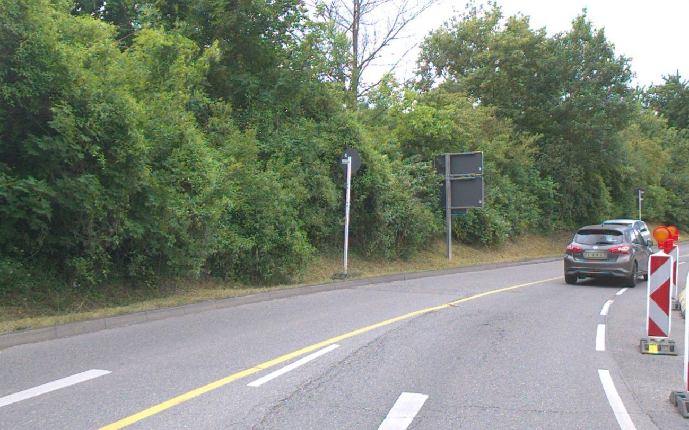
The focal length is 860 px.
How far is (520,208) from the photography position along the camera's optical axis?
37.8 m

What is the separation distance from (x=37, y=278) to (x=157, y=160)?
3492 millimetres

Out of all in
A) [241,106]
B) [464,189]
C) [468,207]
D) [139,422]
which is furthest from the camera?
[468,207]

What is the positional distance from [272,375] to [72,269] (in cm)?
666

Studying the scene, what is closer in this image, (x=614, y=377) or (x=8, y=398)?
(x=8, y=398)

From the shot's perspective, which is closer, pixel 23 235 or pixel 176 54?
pixel 23 235

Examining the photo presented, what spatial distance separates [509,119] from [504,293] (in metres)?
21.0

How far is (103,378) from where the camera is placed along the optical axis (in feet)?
26.5

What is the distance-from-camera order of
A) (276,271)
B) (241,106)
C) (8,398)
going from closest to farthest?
(8,398)
(276,271)
(241,106)

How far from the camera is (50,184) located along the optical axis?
13.0 metres

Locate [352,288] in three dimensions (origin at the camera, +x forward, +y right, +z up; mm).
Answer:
(18892, 176, -1548)

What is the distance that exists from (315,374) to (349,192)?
501 inches

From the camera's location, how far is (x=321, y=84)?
2232 cm

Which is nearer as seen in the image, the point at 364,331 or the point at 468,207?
the point at 364,331

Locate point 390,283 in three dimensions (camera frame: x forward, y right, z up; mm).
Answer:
(20589, 1094, -1570)

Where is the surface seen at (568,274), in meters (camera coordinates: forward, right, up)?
(21.79, 5.73, -1.45)

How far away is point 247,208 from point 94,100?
6.32m

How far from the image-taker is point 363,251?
84.0 ft

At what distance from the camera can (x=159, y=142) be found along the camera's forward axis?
13301mm

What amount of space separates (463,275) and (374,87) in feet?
36.7

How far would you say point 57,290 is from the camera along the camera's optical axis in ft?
44.3

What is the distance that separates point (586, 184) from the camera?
4381 cm

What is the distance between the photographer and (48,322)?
35.2 feet
